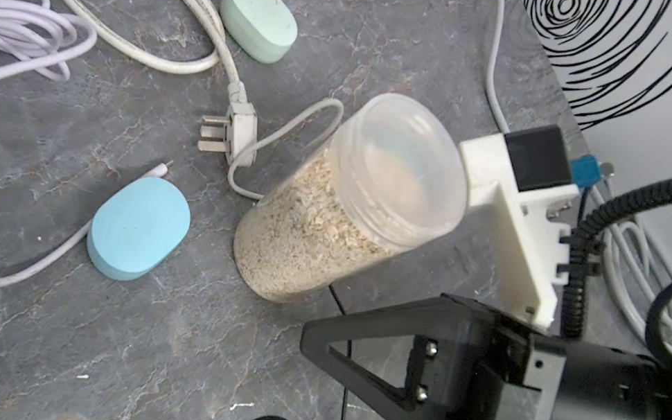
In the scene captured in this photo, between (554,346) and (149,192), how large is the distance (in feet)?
0.664

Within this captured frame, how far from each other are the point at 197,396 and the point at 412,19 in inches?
16.00

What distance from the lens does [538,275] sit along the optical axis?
244mm

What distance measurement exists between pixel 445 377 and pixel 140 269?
0.155m

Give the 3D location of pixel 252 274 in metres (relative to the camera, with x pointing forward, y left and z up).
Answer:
(0.278, 0.052, -0.037)

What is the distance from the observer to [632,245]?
627 millimetres

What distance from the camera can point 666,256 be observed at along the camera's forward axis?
65.2 cm

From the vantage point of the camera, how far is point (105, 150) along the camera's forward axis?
259mm

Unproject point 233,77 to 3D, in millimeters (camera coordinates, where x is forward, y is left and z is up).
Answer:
(316, 71, 82)

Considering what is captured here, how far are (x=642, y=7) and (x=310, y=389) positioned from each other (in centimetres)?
58.9

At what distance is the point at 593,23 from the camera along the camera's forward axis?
2.221 feet

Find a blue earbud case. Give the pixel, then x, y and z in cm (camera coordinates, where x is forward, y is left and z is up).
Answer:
(139, 226), at (23.0, 10.4, -0.8)

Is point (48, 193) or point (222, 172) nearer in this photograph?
point (48, 193)

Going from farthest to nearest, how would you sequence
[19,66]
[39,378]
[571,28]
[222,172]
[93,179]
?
[571,28], [222,172], [93,179], [19,66], [39,378]

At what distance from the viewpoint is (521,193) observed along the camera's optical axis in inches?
10.20

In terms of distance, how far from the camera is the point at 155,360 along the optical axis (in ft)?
0.767

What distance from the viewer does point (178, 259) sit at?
0.264 metres

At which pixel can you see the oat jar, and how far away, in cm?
(347,206), 21.9 cm

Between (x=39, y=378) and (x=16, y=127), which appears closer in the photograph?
(x=39, y=378)

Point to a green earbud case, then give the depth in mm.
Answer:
[258,19], 341 mm
